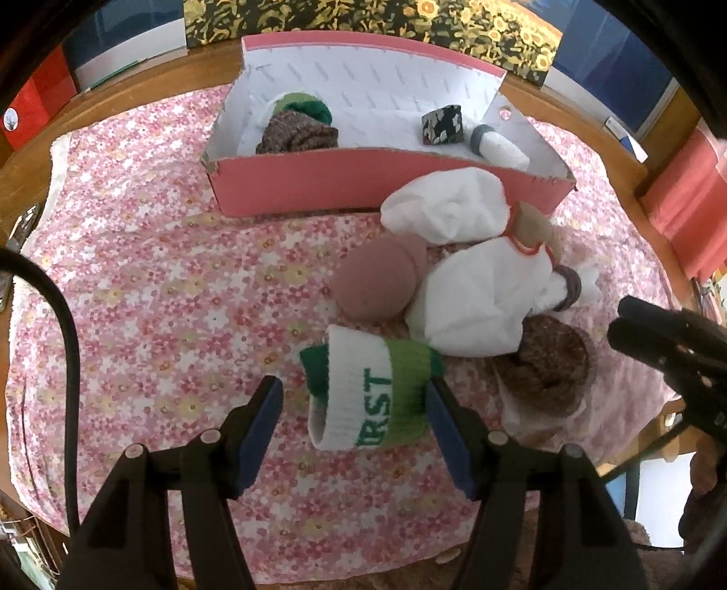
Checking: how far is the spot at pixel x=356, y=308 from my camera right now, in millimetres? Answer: 132
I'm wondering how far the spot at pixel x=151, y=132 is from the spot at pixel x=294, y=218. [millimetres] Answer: 224
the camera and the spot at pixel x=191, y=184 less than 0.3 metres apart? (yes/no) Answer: Yes.
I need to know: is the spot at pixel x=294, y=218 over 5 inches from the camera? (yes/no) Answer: Yes.
